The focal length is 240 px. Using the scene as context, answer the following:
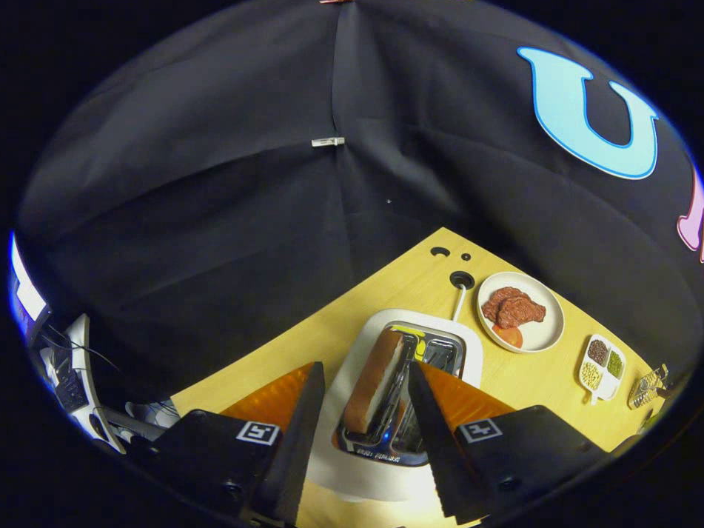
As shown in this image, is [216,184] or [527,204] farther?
[216,184]

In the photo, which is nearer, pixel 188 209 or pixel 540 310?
pixel 540 310

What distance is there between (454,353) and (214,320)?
780mm

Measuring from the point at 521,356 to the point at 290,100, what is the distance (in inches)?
34.74

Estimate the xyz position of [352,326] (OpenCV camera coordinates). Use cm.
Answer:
(-0.1, 12.6, 41.6)

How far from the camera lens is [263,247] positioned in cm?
73.4

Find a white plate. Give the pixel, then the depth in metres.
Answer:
(543, 334), 0.343 metres

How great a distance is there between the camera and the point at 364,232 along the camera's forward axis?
34.29 inches

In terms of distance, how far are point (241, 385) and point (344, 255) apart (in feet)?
2.172

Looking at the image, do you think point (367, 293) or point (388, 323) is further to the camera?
point (367, 293)

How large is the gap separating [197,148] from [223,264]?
40.1 cm

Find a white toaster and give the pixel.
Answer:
(362, 463)

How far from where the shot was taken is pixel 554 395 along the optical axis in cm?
24.5

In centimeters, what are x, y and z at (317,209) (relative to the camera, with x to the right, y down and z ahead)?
(-11.6, -20.7, 77.7)

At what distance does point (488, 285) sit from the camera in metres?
0.440

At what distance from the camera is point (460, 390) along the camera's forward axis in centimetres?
9.7

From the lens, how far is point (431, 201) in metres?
0.668

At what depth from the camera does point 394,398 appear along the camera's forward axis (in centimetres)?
16.2

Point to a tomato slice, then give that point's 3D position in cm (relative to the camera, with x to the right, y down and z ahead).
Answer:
[508, 335], at (28.2, 14.8, 35.5)

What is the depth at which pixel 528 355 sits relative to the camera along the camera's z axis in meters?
0.323
